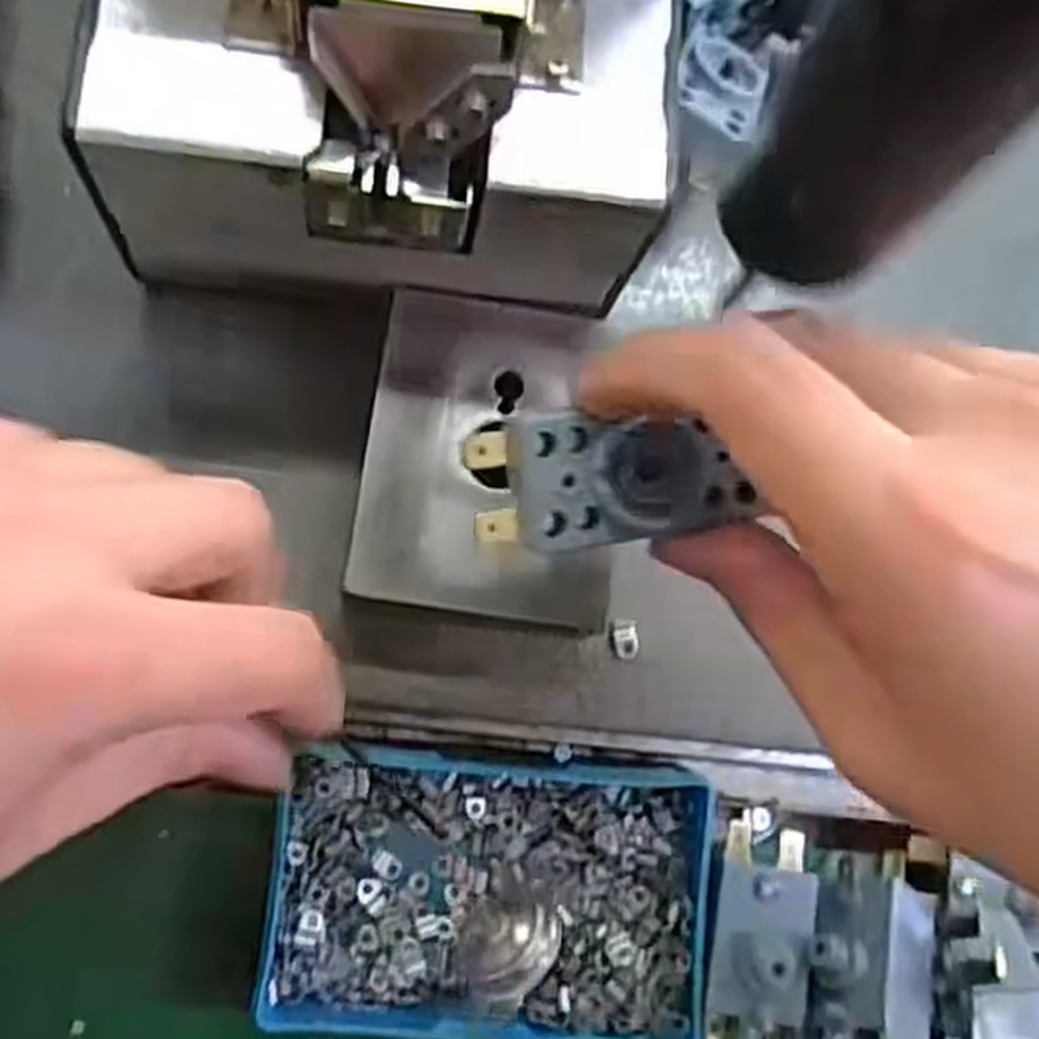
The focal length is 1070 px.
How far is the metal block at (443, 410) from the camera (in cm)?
27.9
